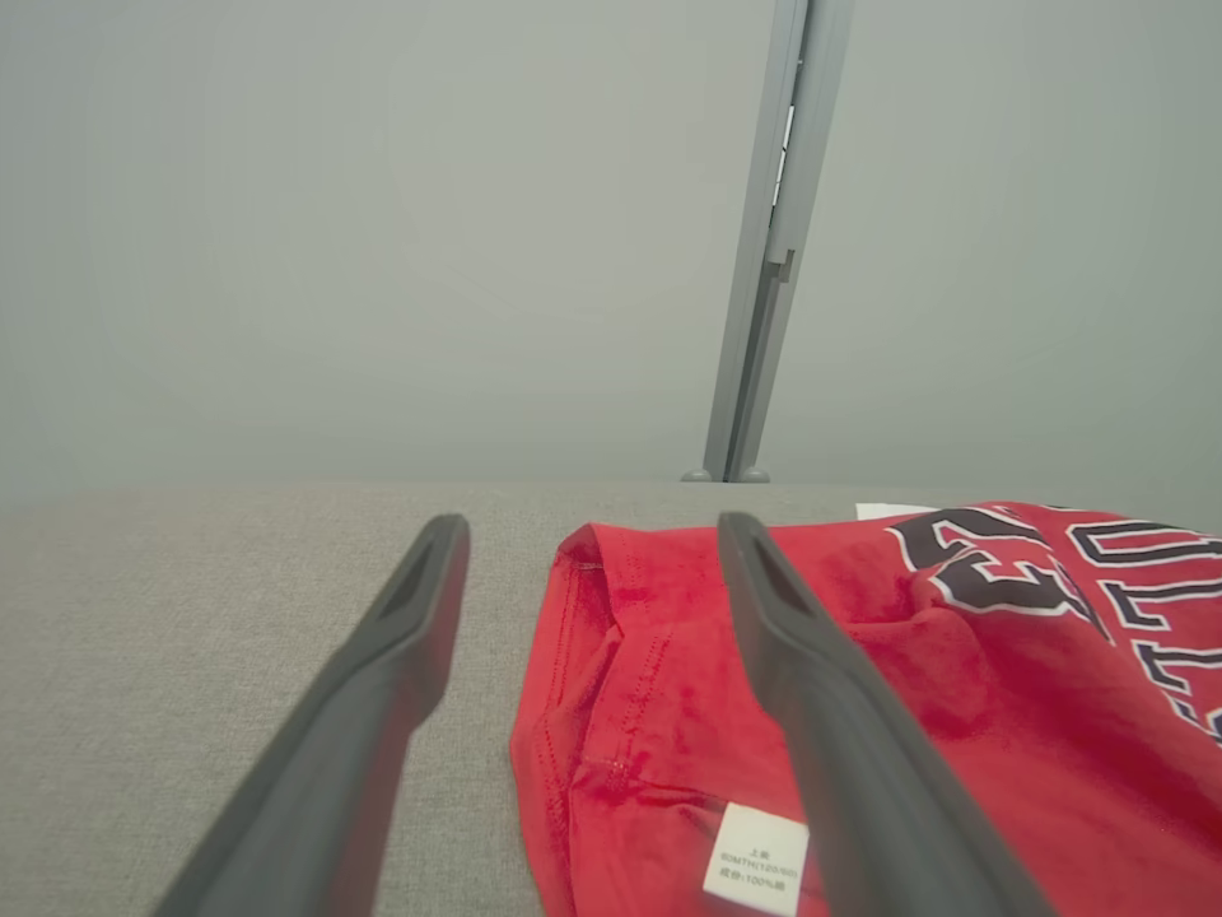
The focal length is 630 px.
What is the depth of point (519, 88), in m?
0.552
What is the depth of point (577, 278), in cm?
63.6
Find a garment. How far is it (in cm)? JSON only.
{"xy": [934, 689], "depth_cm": 22.6}
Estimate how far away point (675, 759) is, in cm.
20.9
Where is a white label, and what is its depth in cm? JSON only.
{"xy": [756, 860], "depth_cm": 17.6}
